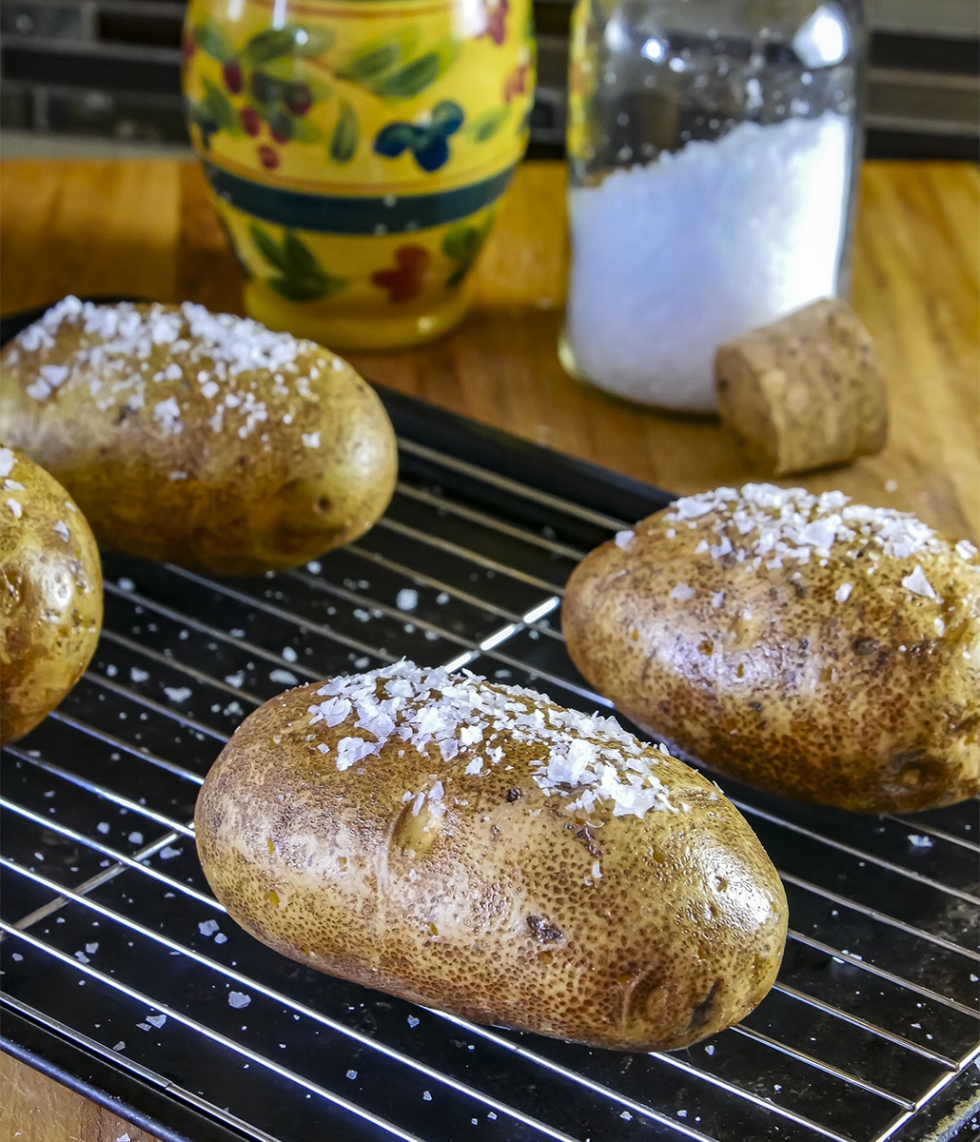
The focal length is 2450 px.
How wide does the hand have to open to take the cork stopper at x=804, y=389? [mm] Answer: 45
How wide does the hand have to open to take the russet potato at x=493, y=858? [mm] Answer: 66
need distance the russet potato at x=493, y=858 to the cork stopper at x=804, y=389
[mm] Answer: 229
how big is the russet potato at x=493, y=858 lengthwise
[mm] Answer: 120
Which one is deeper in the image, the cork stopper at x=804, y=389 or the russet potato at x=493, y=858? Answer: cork stopper
